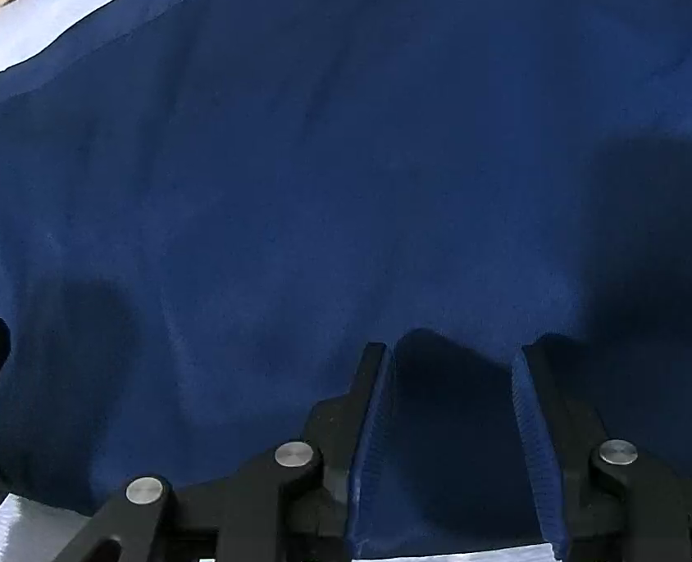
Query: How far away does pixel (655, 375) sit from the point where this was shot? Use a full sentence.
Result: Relative to the camera, pixel (655, 375) sits at a depth of 0.115 m.
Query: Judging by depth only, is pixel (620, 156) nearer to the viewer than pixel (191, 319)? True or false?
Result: true
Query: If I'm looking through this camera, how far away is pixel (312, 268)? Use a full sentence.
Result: Relative to the camera, pixel (312, 268) sits at a depth of 0.154 m.
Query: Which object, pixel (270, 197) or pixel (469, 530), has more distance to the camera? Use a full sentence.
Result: Of pixel (270, 197) and pixel (469, 530), the more remote from the camera is pixel (270, 197).
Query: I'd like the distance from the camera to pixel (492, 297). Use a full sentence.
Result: Pixel (492, 297) is at a depth of 0.134 m.
